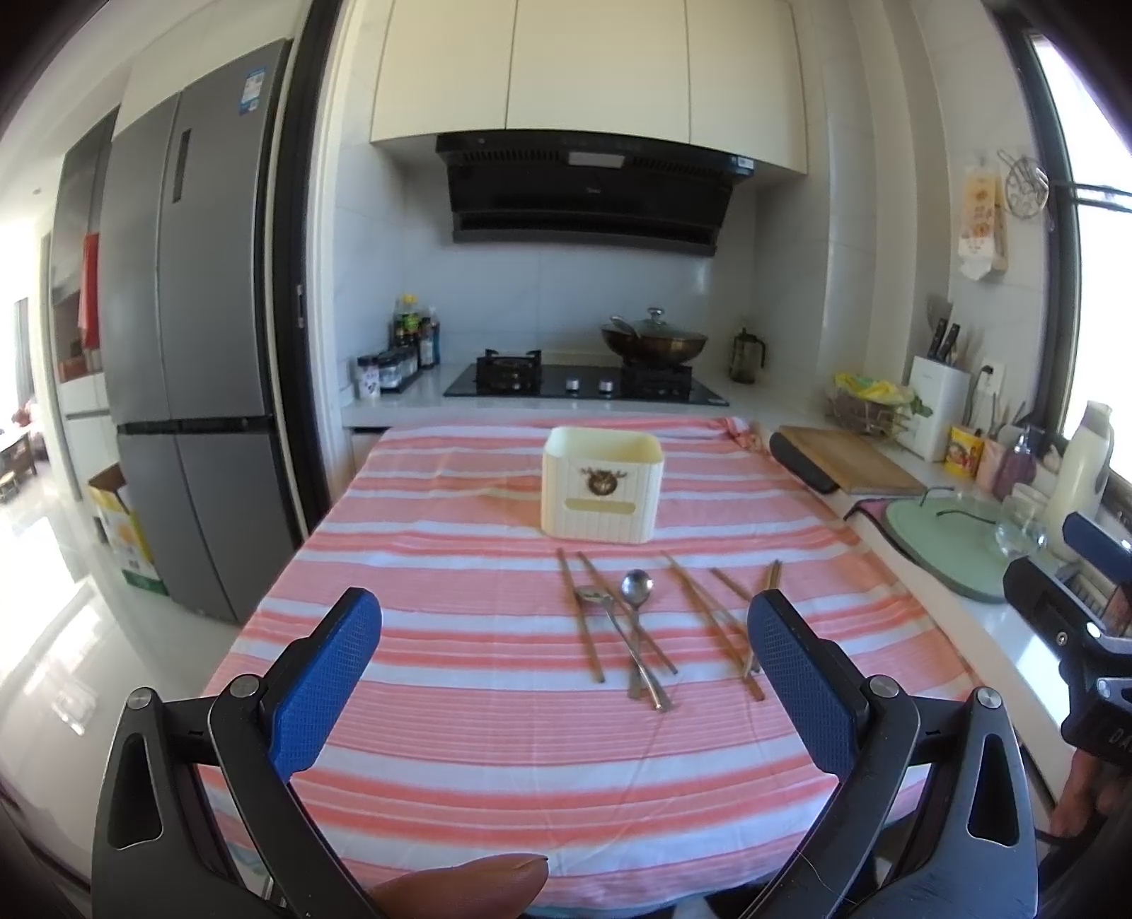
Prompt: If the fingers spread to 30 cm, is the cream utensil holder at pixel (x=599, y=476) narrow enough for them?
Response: Yep

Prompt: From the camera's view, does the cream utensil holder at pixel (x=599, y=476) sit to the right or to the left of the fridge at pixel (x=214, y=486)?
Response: right

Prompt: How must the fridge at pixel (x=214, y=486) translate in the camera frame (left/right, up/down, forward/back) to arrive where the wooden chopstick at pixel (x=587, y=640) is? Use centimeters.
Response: 104.0 right, 12.4 down and 54.7 back

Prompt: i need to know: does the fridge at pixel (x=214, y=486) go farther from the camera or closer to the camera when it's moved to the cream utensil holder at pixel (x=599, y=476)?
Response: closer

